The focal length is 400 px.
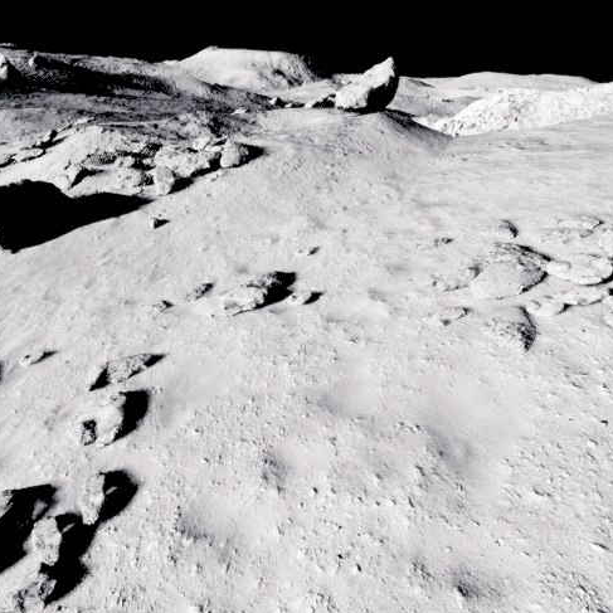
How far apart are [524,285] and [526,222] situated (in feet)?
10.4

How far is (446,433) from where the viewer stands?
4649mm

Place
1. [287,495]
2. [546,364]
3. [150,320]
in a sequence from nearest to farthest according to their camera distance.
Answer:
[287,495] → [546,364] → [150,320]

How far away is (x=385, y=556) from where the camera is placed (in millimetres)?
3681

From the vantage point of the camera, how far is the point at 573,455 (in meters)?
4.02

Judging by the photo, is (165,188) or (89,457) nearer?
(89,457)

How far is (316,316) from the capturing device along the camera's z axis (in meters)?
7.75

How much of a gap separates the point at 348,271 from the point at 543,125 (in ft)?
56.0

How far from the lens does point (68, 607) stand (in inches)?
159

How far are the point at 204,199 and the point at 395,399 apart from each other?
13.1 meters

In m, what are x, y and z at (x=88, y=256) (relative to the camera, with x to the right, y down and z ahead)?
(-7.22, -1.66, 13.63)

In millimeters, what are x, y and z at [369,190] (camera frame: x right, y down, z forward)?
(2223, -4049, 14149)

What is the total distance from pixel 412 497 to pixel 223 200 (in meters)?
13.7

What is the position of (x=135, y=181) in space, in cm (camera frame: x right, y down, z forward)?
(-735, -536, 1769)

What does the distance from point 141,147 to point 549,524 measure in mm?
21614

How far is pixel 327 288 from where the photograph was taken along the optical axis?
8.64 metres

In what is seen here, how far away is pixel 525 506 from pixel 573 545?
0.46 meters

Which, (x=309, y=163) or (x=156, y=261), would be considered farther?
(x=309, y=163)

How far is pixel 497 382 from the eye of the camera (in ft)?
16.9

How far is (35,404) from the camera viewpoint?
7.21 metres

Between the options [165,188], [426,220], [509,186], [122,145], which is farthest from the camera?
[122,145]

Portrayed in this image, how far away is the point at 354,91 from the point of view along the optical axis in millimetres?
26031

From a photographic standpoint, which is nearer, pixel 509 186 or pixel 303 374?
pixel 303 374
